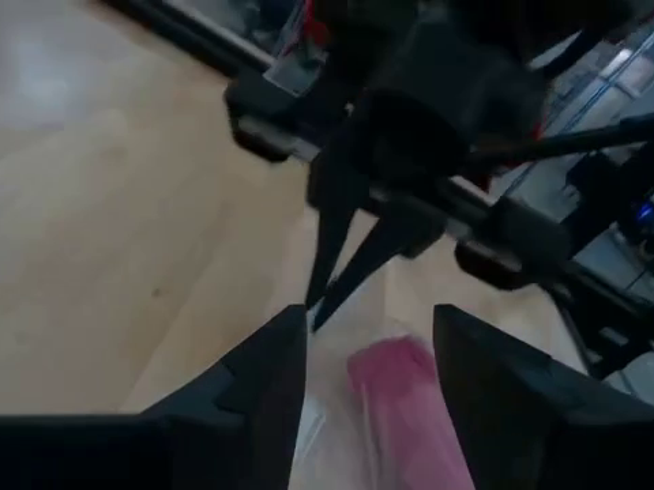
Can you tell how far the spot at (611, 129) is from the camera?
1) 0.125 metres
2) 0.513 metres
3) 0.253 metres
2

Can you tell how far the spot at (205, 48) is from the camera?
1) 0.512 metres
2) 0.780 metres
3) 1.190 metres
1

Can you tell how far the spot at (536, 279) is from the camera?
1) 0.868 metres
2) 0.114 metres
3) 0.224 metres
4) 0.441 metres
3

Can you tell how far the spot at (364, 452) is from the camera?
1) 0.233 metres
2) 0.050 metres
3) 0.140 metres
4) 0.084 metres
1

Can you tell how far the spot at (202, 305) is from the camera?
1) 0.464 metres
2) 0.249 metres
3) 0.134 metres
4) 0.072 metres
2

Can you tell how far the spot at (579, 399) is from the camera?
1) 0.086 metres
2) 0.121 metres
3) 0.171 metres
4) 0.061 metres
4

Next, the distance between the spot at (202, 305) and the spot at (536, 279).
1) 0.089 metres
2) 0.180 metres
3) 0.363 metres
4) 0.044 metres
2

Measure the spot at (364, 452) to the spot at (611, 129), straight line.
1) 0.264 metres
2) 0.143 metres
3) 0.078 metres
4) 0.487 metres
4

